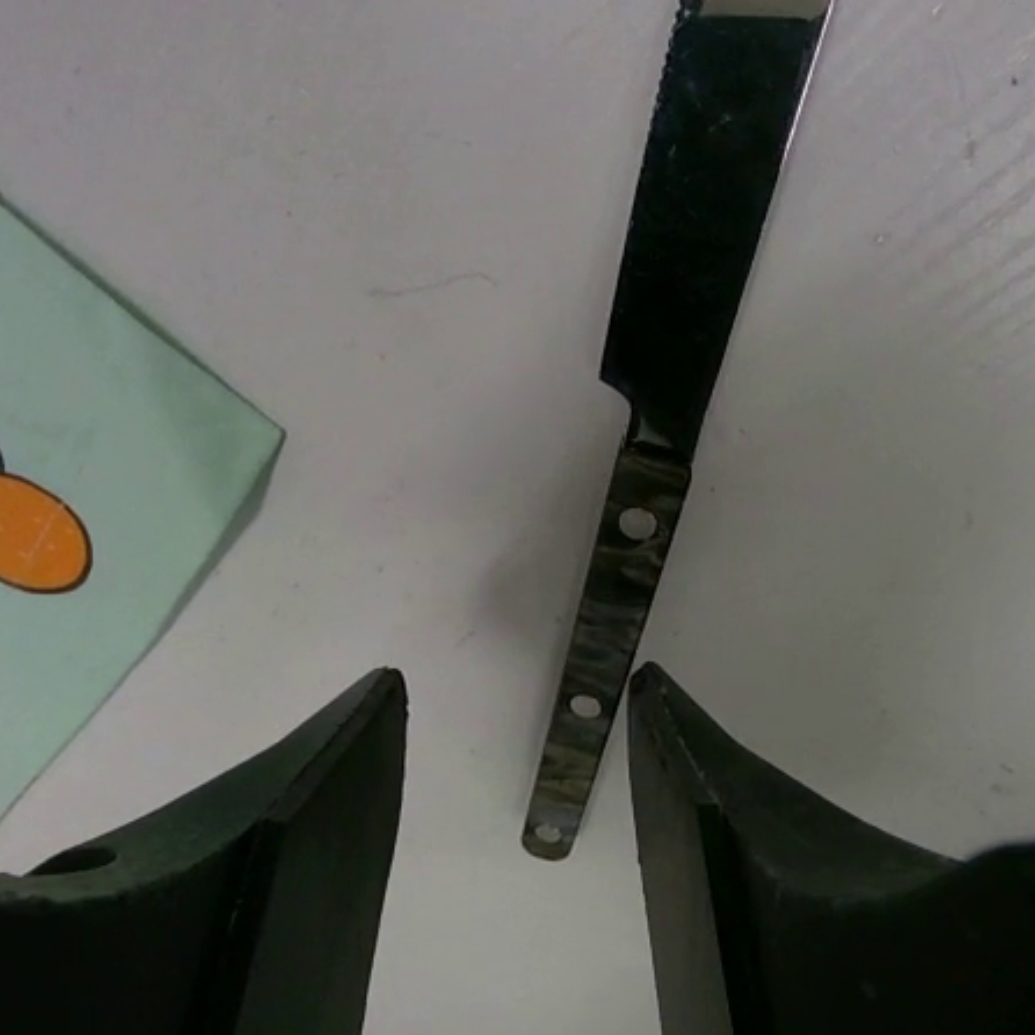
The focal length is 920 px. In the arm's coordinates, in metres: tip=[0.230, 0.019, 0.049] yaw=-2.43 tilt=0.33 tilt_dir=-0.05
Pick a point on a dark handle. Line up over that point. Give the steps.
Dark handle: at (648, 481)
Spot straight below the gripper: (557, 572)
Error right in the picture ≈ 0.016 m
Error up in the picture ≈ 0.025 m
Picture right, in the arm's axes = (cos(yaw), sin(yaw)) = (cos(-2.43), sin(-2.43)) = (-0.757, -0.653)
Picture up, in the arm's axes = (-sin(yaw), cos(yaw)) = (0.653, -0.757)
Move = error right * picture right + error up * picture up = 0.016 * (-0.757, -0.653) + 0.025 * (0.653, -0.757) = (0.004, -0.029) m
Goal = tip + move = (0.230, 0.019) + (0.004, -0.029) = (0.234, -0.010) m
Distance to move = sqrt(0.004^2 + (-0.029)^2) = 0.029 m
Already lined up (within 0.02 m)? 0.029 >= 0.02, so no
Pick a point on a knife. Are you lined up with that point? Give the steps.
Knife: at (741, 56)
Spot straight below the gripper: (557, 572)
Error right in the picture ≈ 0.025 m
Error up in the picture ≈ 0.087 m
Picture right, in the arm's axes = (cos(yaw), sin(yaw)) = (cos(-2.43), sin(-2.43)) = (-0.757, -0.653)
Picture up, in the arm's axes = (-sin(yaw), cos(yaw)) = (0.653, -0.757)
Move = error right * picture right + error up * picture up = 0.025 * (-0.757, -0.653) + 0.087 * (0.653, -0.757) = (0.038, -0.082) m
Goal = tip + move = (0.230, 0.019) + (0.038, -0.082) = (0.268, -0.063) m
Distance to move = sqrt(0.038^2 + (-0.082)^2) = 0.090 m
Lined up (within 0.02 m)? 0.090 >= 0.02, so no
